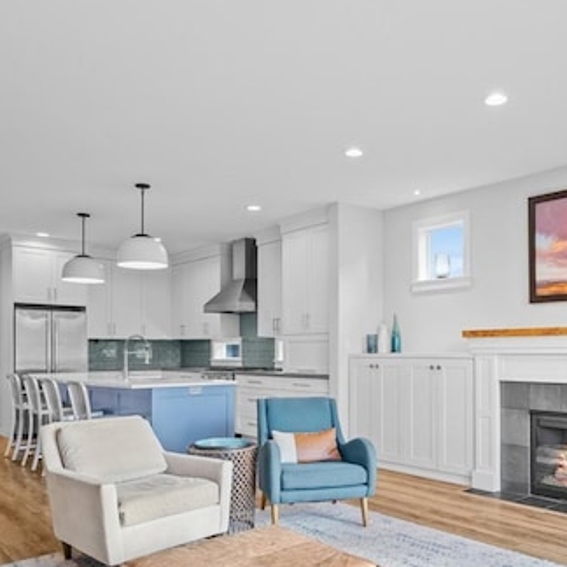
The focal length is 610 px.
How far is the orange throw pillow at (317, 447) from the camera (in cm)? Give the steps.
Opposite edges: (295, 449), (338, 443)
True span ~ 30.0 cm
Apparent span = sqrt((338 - 295)**2 + (449 - 443)**2) = 43 px
Distance = focal length * true span / apparent span = 610 * 30.0 / 43 = 425.6 cm
